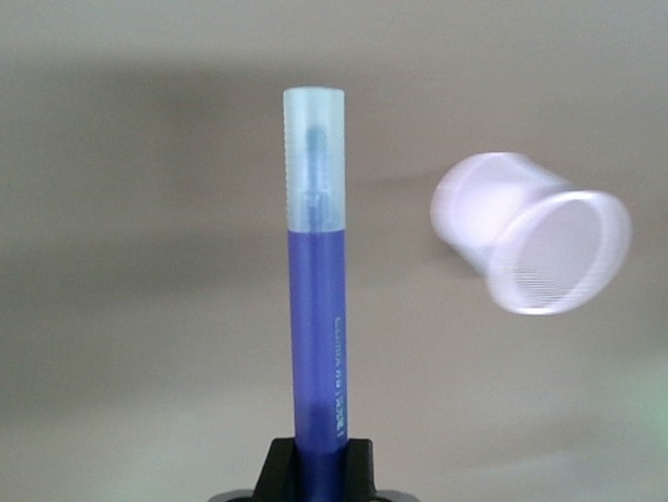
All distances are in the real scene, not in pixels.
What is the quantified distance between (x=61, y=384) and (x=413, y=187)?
0.996 feet

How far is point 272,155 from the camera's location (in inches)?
13.81

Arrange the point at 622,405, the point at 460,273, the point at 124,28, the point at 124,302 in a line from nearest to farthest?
the point at 124,28 < the point at 124,302 < the point at 460,273 < the point at 622,405

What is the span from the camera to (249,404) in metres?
0.453

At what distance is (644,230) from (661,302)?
0.337ft

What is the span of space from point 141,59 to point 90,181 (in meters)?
0.081

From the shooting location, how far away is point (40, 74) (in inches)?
11.60

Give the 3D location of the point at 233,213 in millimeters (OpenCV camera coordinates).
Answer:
(-69, -26, 364)

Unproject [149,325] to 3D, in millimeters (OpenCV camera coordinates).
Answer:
(-136, 55, 389)

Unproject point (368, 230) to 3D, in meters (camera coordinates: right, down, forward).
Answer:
(0.027, -0.015, 0.399)

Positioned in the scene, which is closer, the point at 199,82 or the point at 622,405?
the point at 199,82

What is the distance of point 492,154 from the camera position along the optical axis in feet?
1.293

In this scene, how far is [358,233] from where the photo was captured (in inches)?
15.66

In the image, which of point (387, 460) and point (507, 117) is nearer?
point (507, 117)

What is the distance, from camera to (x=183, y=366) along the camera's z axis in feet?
1.361

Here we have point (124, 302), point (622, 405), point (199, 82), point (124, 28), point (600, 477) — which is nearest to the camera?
point (124, 28)

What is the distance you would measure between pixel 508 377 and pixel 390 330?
6.26 inches

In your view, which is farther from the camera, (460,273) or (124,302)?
(460,273)

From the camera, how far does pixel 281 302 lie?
16.13 inches

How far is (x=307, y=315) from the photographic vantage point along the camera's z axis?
14.0 cm

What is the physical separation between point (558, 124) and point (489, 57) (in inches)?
3.32

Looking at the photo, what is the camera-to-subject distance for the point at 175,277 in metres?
0.376

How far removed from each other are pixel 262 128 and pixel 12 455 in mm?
328
